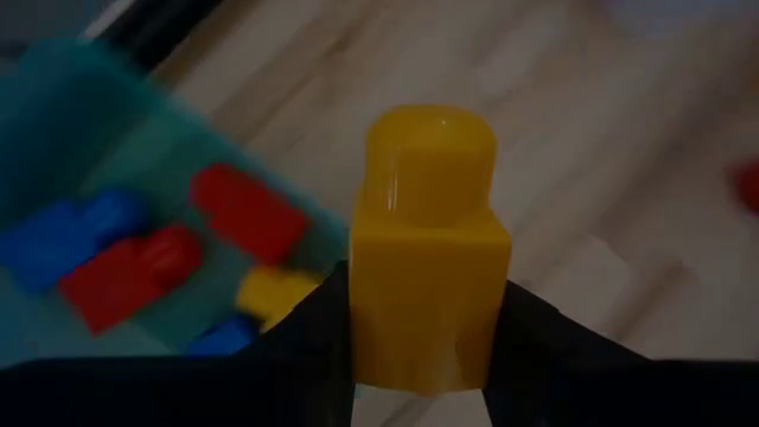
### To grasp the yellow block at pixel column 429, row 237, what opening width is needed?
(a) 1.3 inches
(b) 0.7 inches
a

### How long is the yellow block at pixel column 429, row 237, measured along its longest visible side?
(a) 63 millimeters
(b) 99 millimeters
a

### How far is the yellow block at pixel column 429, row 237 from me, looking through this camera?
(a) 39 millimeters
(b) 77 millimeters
b

